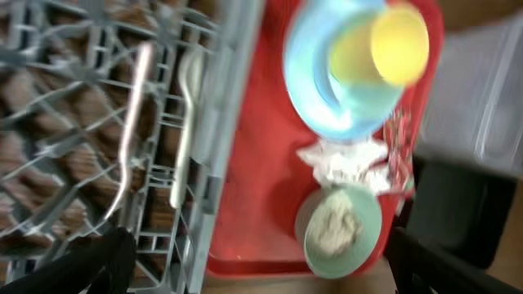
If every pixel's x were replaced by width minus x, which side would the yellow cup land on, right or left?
left
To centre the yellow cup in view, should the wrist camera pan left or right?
right
